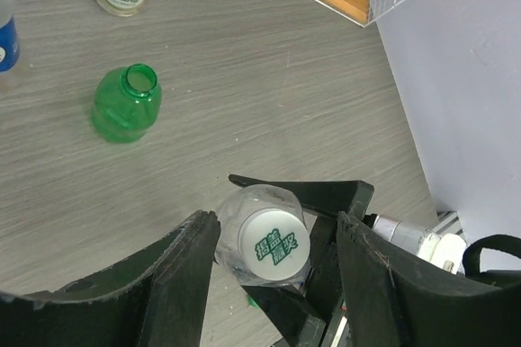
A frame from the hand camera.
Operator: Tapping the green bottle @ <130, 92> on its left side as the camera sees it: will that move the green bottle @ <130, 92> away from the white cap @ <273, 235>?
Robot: no
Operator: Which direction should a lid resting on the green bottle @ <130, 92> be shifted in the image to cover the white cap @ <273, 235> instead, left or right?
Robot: right
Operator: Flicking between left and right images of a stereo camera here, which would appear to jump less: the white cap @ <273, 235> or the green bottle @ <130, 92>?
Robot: the green bottle
